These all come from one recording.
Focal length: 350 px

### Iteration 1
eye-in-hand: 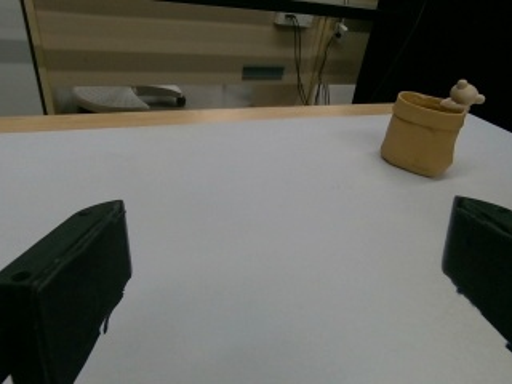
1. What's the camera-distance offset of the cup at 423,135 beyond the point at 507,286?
My estimate is 31.1 cm.
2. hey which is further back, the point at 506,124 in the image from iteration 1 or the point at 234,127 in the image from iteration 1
The point at 506,124 in the image from iteration 1 is the farther one.

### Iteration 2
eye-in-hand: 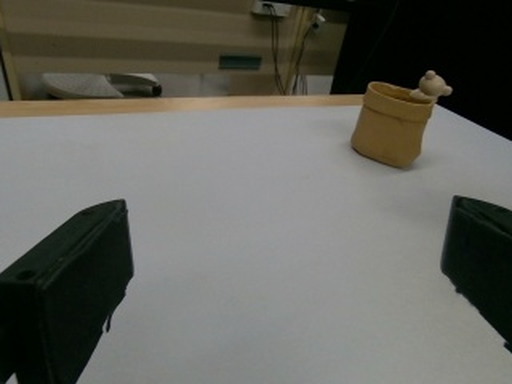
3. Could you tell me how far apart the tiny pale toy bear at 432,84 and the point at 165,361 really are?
~38.0 cm
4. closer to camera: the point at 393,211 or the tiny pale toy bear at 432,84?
The point at 393,211.
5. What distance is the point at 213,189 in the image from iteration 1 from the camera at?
I'd estimate 32.9 cm.
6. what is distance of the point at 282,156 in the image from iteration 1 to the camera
About 40.5 cm from the camera.
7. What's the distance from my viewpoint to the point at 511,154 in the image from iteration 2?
Its depth is about 51.8 cm.
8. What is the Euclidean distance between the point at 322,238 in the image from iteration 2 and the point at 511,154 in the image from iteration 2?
The distance is about 41.1 cm.
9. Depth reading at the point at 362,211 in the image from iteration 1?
Roughly 33.0 cm.
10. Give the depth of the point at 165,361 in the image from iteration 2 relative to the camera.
That's 17.8 cm.
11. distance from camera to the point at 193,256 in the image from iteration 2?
It's about 24.3 cm away.
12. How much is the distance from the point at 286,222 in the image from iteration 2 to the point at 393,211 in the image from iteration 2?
Estimated: 11.4 cm.
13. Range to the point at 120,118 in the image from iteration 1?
46.1 cm.
